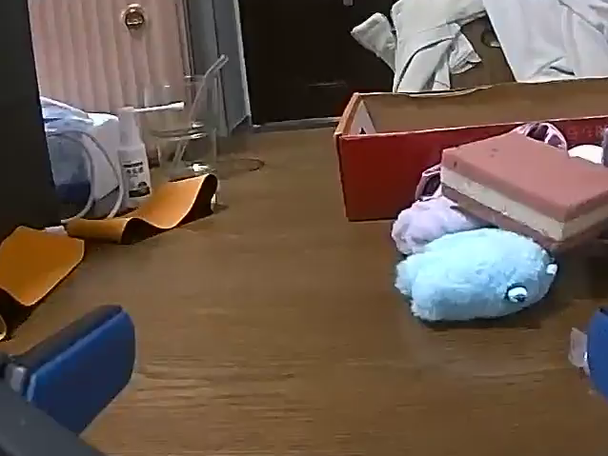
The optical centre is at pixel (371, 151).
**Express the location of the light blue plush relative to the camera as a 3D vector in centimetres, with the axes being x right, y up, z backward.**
(6.7, -7.2, -36.9)

